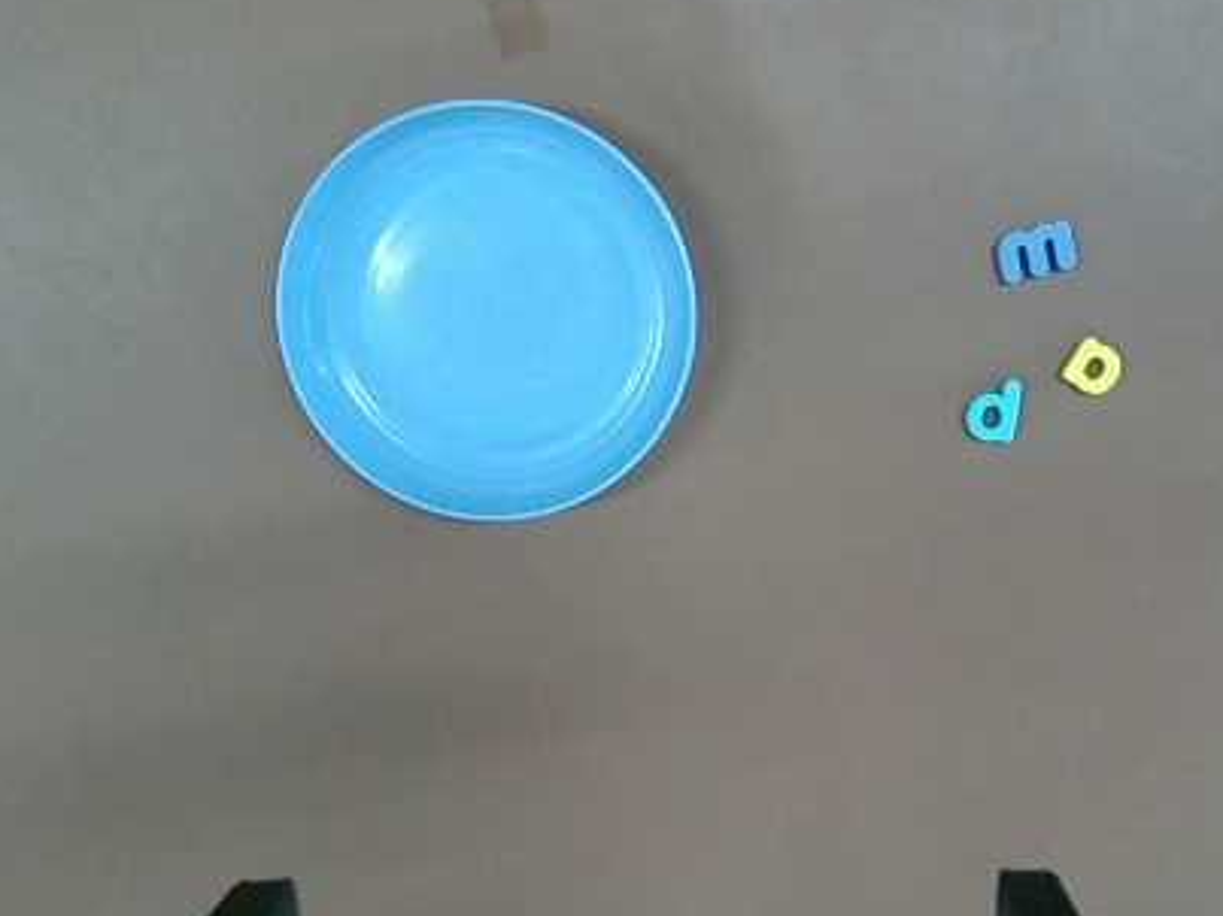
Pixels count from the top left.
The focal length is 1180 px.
I'm about to grab the blue plate at pixel (487, 304). How wide is it (cm)? Reply in plain English.
Answer:
It measures about 19.6 cm.
What's the depth of the blue plate at pixel (487, 304) in this frame (cm)? Reply in plain English.
Answer:
It's about 56.7 cm away.
